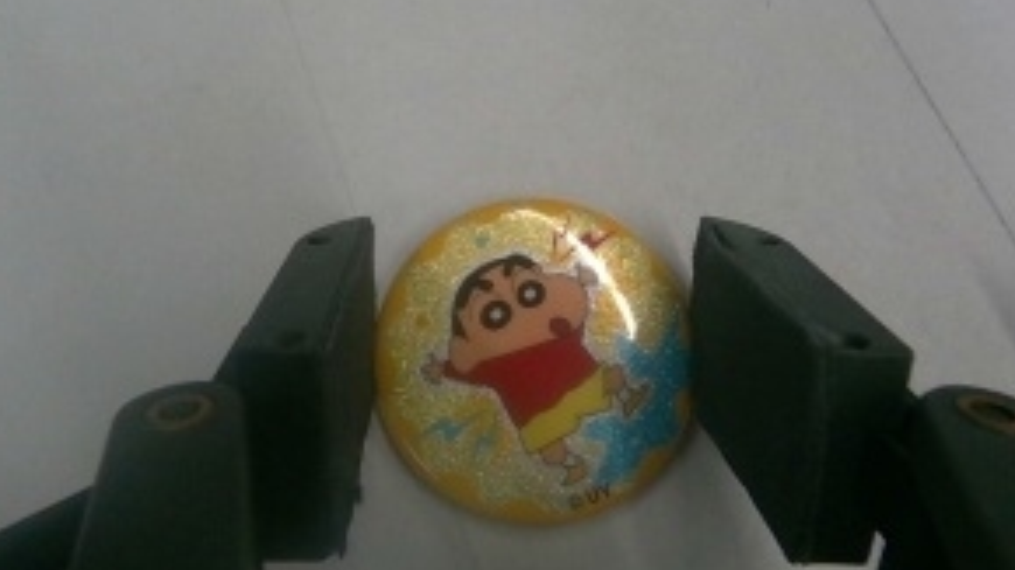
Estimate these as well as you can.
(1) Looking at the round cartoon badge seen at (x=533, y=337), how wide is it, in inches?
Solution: 1.4 in
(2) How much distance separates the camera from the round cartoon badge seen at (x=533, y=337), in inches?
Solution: 3.5 in
